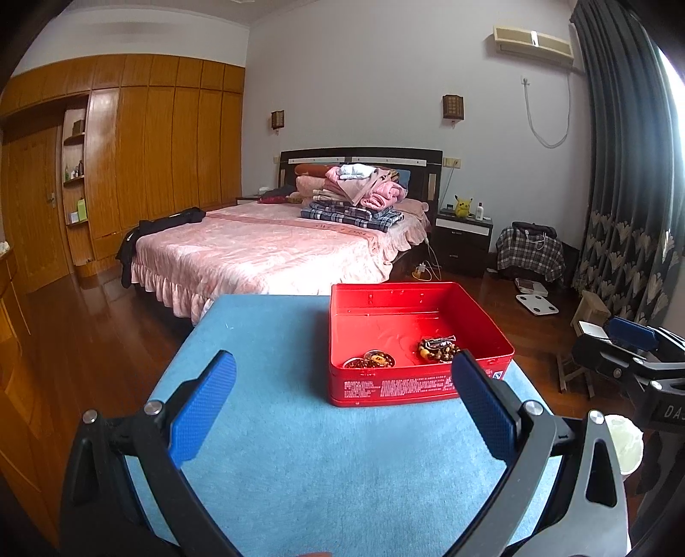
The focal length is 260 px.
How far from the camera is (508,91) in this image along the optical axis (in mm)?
1581

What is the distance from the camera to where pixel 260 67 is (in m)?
2.704

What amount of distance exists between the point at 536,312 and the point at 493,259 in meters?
0.801

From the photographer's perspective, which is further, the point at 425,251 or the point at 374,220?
the point at 425,251

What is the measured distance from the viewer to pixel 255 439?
250 mm

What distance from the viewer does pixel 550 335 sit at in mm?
1234

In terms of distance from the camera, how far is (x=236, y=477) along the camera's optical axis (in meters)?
0.199

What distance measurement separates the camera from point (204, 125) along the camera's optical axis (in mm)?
2685

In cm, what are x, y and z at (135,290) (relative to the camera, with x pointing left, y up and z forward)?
(188.5, -8.2, 183.8)

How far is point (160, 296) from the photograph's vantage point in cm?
115.0

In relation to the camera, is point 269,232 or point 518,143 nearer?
point 269,232

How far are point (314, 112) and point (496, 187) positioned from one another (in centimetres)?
217.3

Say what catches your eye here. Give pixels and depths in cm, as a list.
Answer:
- blue-topped table (299, 471): 21.7 cm
- nightstand (463, 236): 196.2 cm
- scale (537, 304): 156.3 cm
- red tin box (385, 387): 29.1 cm
- bed (274, 248): 104.9 cm

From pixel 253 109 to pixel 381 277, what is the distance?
3300 millimetres

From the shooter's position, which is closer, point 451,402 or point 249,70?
point 451,402

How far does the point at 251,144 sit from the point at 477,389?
398.4 cm

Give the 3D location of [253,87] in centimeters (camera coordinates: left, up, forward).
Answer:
(130.6, 279.9, 288.1)

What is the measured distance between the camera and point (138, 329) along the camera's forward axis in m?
1.330
